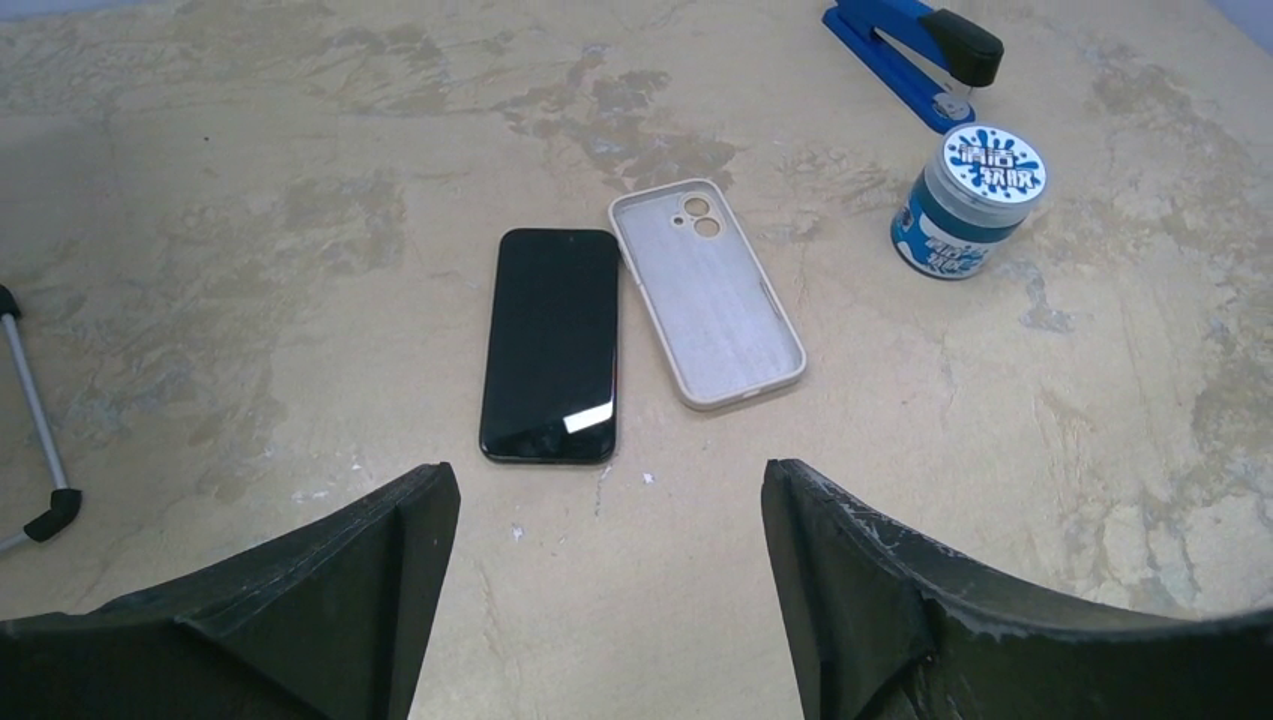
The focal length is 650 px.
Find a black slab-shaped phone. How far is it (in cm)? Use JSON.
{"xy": [550, 404], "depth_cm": 34.2}
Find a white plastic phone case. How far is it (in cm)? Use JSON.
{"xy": [727, 333], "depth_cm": 37.4}
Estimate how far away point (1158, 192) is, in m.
0.45
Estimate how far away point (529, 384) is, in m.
0.35
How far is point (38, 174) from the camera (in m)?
0.40
